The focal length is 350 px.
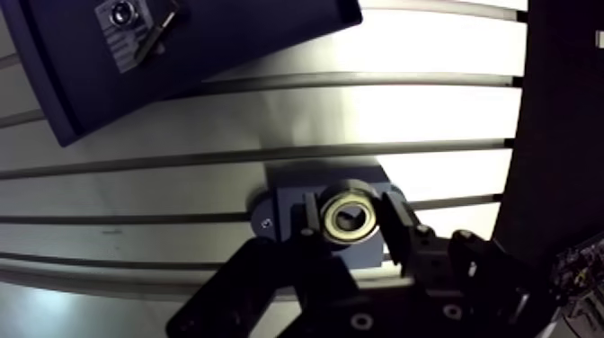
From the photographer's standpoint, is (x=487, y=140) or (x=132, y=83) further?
(x=487, y=140)

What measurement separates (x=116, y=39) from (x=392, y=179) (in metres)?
0.215

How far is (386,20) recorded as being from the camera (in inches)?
7.69

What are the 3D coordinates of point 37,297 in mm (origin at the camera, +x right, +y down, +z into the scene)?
(-287, 142, 297)

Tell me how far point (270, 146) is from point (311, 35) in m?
0.084

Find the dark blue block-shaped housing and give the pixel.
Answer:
(283, 202)

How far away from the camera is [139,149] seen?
0.766 ft

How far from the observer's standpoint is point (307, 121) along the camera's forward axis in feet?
0.740

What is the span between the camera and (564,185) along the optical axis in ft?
4.274

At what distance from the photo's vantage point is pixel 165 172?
242mm

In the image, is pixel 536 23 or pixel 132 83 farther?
pixel 536 23

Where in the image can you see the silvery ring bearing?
(349,215)

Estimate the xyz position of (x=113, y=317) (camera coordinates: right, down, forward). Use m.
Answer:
(-0.182, 0.151, 0.303)

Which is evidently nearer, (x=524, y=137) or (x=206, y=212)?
(x=206, y=212)

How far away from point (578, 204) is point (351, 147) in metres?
1.882

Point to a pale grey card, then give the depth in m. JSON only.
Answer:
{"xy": [130, 46], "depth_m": 0.194}

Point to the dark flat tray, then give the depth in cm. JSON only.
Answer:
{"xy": [226, 46], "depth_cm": 19.7}

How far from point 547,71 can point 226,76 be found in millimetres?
1423

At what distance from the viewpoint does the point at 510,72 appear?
8.08 inches

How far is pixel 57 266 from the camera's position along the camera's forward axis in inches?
11.51

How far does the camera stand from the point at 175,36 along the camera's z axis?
19.3 centimetres
